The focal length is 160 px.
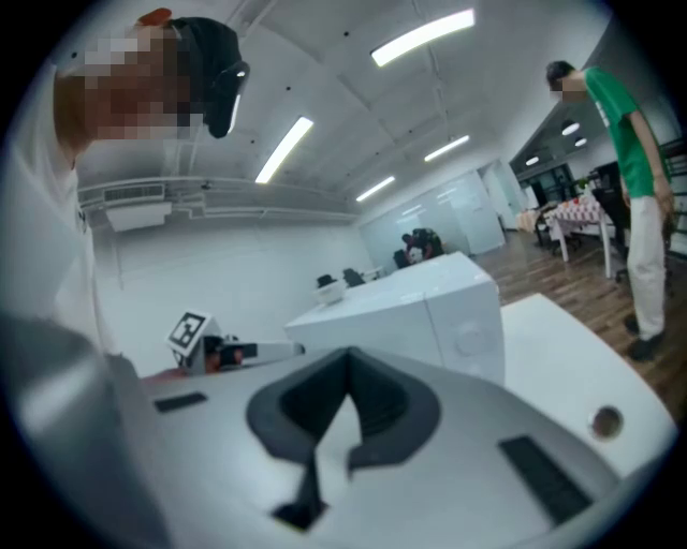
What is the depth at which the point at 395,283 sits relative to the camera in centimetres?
40.6

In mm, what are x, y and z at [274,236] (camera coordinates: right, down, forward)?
(-1702, -776, 3557)

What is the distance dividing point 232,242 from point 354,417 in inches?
137.57

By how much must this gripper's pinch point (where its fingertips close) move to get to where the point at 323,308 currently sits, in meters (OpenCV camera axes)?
(-0.061, 0.061, 0.355)

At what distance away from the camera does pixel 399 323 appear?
0.269 m

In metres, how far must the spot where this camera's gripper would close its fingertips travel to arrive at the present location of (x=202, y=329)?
0.186

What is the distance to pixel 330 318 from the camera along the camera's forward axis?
1.150ft

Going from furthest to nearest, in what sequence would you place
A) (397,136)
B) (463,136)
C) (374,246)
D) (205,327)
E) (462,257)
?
1. (374,246)
2. (397,136)
3. (463,136)
4. (462,257)
5. (205,327)

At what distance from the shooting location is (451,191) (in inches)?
160.16

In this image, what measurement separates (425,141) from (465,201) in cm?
208.9

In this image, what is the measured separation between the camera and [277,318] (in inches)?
117.46

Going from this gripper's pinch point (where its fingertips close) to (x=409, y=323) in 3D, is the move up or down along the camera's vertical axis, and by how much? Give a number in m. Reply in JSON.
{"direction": "down", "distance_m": 0.040}

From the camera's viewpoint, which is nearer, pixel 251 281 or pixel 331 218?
pixel 251 281

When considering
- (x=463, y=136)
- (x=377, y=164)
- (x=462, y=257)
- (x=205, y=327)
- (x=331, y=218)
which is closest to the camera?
(x=205, y=327)

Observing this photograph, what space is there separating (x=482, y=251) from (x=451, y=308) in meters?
5.245

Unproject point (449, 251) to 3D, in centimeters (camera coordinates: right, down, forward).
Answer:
(310.4, -54.7, 441.0)

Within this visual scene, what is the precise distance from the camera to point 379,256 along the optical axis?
580.9cm

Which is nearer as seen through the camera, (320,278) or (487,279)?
(487,279)

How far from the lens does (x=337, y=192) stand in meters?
5.134

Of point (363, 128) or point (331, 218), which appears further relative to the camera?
point (331, 218)

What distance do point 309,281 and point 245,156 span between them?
9.958 ft

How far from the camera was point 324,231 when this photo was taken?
193.11 inches

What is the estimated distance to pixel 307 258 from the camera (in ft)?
13.273

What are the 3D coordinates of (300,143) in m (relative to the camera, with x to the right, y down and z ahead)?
(-0.956, -2.583, 2.732)

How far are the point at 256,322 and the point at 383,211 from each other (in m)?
5.041

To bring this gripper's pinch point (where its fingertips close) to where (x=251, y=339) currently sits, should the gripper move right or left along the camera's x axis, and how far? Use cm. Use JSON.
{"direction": "left", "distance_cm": 168.3}

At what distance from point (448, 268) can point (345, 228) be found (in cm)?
554.4
